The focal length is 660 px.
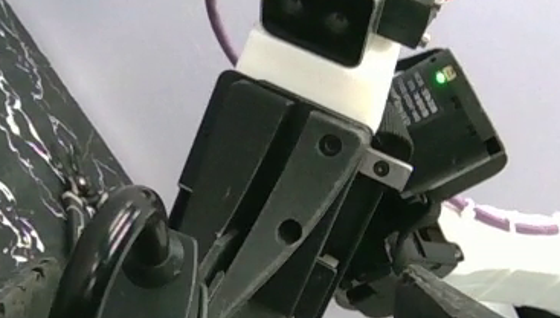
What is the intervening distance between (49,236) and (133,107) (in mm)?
245

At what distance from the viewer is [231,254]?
0.22 meters

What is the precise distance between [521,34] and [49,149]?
50.8 cm

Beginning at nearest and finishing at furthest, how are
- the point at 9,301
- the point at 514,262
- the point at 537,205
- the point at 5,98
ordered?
the point at 9,301 < the point at 514,262 < the point at 5,98 < the point at 537,205

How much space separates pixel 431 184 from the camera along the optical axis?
309 mm

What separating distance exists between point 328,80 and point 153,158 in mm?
598

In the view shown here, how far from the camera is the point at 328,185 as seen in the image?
0.23 metres

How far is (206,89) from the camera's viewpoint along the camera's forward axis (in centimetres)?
78.5

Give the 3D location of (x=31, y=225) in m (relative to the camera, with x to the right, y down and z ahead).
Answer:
(-0.230, 0.061, 0.593)

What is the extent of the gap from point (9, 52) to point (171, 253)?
2.109ft

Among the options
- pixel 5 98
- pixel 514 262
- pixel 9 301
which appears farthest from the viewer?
pixel 5 98

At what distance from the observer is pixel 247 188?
228 millimetres

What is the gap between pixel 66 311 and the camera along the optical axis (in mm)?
106

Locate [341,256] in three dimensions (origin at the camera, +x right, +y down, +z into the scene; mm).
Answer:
(23, 38, 260)

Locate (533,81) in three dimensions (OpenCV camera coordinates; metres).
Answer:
(0.268, -0.081, 0.728)

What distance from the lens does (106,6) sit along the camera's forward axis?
0.78m

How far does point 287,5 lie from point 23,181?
0.46 m

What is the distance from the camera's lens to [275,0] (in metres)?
0.24

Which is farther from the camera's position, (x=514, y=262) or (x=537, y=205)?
(x=537, y=205)

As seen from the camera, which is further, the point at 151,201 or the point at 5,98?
the point at 5,98

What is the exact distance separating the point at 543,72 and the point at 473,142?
471 millimetres

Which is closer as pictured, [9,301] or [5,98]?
[9,301]

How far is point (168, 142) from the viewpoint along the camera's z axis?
0.81 meters
